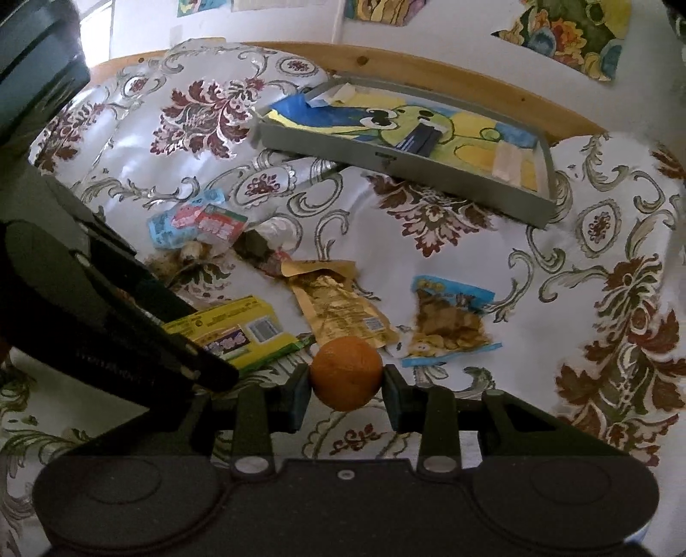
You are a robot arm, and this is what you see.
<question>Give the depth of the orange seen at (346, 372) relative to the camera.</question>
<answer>132 mm</answer>
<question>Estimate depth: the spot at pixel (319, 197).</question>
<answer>307 mm</answer>
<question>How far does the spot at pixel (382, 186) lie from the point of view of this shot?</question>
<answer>321 mm</answer>
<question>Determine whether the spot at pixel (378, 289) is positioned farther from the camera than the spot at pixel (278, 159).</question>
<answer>no</answer>
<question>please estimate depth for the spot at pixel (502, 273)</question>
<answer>263 mm</answer>
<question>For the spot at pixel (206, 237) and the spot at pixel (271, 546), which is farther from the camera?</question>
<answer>the spot at pixel (206, 237)</answer>
